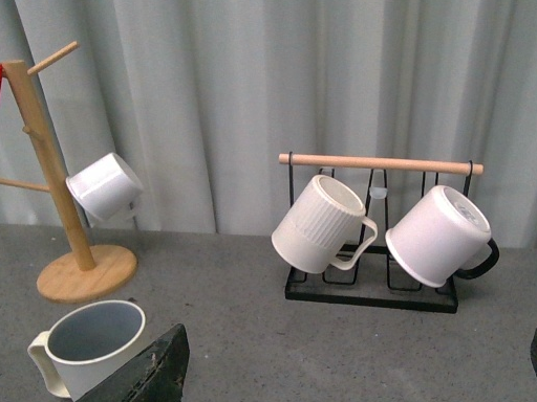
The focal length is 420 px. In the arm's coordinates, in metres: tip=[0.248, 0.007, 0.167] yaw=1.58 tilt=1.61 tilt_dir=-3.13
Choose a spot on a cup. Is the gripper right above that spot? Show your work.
Cup: pixel (327, 213)
Where the gripper would land: below the picture
Error right in the picture ≈ -0.002 m
Error up in the picture ≈ 0.352 m
Picture right, in the arm's axes = (cos(yaw), sin(yaw)) = (cos(1.58), sin(1.58)) = (-0.009, 1.000)
Picture up, in the arm's axes = (-sin(yaw), cos(yaw)) = (-1.000, -0.009)
Move = error right × picture right + error up × picture up = -0.002 × (-0.009, 1.000) + 0.352 × (-1.000, -0.009) = (-0.352, -0.005) m
Target = tip + move = (0.248, 0.007) + (-0.352, -0.005) = (-0.104, 0.002) m
Distance to move = √((-0.352)² + (-0.005)²) = 0.352 m
Lined up (within 0.02 m)? 0.352 ≥ 0.02, so no
